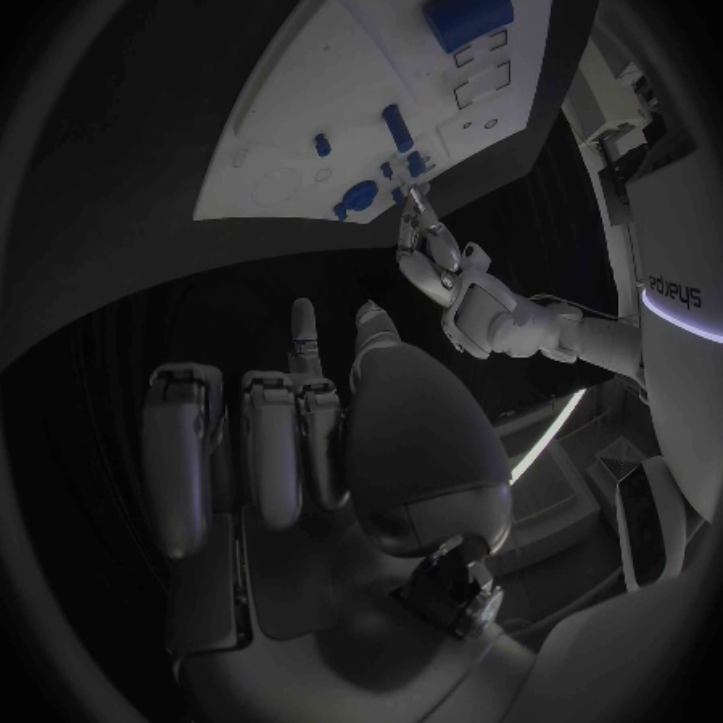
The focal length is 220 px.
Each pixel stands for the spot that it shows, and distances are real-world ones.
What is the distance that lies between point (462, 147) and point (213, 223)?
1.263ft

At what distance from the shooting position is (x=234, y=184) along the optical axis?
16.8 cm

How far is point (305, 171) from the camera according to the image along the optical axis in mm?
207

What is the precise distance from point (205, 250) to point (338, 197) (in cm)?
21.4

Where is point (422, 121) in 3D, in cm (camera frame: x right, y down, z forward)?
(7.6, -22.9, 19.1)

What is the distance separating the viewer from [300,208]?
0.280 m

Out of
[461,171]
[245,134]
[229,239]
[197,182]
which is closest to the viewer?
[245,134]

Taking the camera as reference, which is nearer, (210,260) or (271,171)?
(271,171)

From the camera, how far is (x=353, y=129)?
161 millimetres

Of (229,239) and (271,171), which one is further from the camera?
(229,239)

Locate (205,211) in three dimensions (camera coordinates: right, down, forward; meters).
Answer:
(-0.171, -0.131, 0.176)

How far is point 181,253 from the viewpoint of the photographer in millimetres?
213

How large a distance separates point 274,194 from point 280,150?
65mm

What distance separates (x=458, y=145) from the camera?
0.255 m

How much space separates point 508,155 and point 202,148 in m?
0.568

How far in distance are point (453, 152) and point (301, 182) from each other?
25.2 cm

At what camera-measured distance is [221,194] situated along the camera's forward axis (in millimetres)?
169

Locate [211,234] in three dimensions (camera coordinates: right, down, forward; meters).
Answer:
(-0.197, -0.134, 0.224)

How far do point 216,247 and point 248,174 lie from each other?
133mm

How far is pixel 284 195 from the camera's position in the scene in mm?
232

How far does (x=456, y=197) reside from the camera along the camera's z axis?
52.7 cm

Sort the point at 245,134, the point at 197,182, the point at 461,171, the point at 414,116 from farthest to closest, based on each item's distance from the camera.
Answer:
the point at 461,171
the point at 414,116
the point at 197,182
the point at 245,134

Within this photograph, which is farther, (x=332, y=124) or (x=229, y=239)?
(x=229, y=239)
